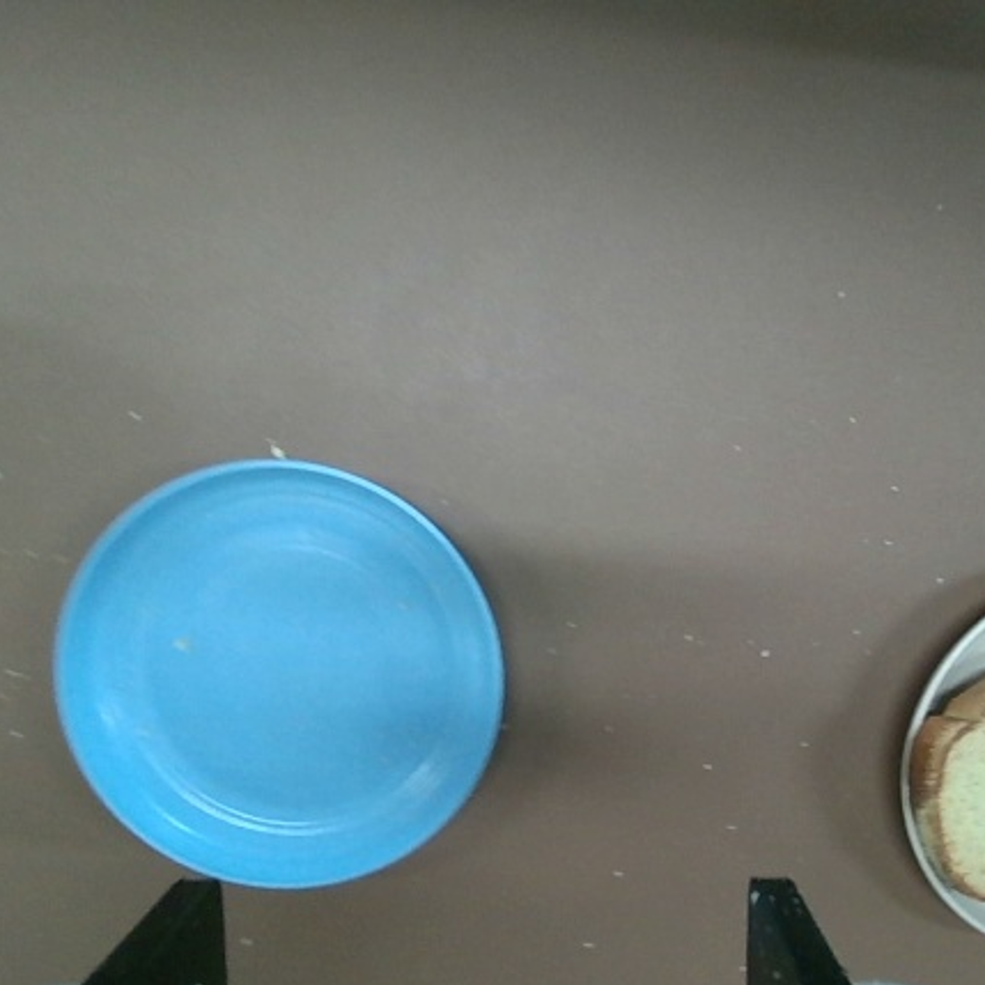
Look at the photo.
Width of the blue plate please. Measure in centimeters.

Approximately 19.9 cm.

Looking at this photo, what's the depth of the blue plate? Measure in centimeters.

41.6 cm.

